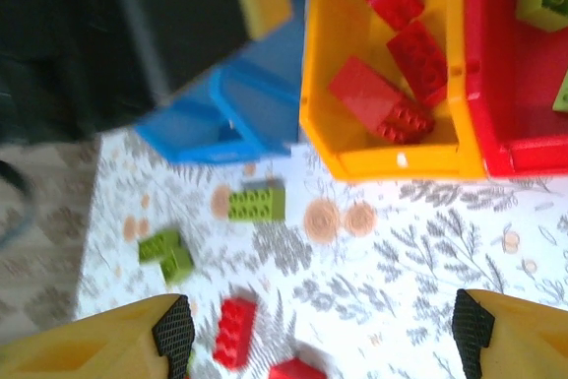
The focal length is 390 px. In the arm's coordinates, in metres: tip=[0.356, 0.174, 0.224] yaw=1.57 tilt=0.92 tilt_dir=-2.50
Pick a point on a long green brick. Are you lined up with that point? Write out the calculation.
Long green brick: pixel (254, 205)
Where the gripper would land if lowered vertically: (516, 277)
Gap right in the image ≈ -0.228 m
Gap up in the image ≈ 0.069 m
Image right, in the arm's axes = (cos(yaw), sin(yaw)) = (cos(1.57), sin(1.57)) = (0.001, 1.000)
Image up, in the arm's axes = (-sin(yaw), cos(yaw)) = (-1.000, 0.001)
Move = gap right × image right + gap up × image up = -0.228 × (0.001, 1.000) + 0.069 × (-1.000, 0.001) = (-0.069, -0.228) m
Target = tip + move = (0.356, 0.174) + (-0.069, -0.228) = (0.287, -0.054) m
Length of the move = √((-0.069)² + (-0.228)²) = 0.238 m
Lined up (within 0.02 m)? 0.238 ≥ 0.02, so no
